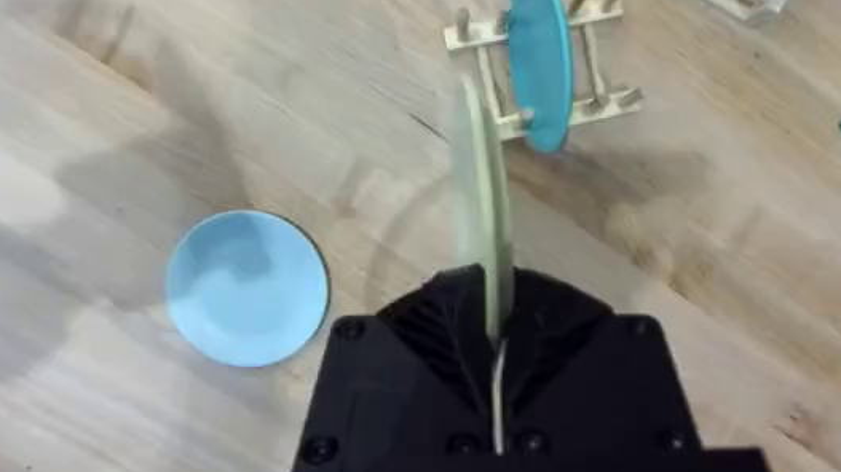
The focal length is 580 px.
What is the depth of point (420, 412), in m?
0.124
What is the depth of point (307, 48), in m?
0.415
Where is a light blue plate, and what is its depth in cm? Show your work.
Pixel: (248, 291)
Endpoints: (166, 288), (327, 288)
Span in pixels = 327 - 166 = 161 px
Physical span ≈ 11.6 cm
Depth = focal length · physical span / span in pixels = 580 · 11.6 / 161 = 41.8 cm
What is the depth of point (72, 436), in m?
0.433
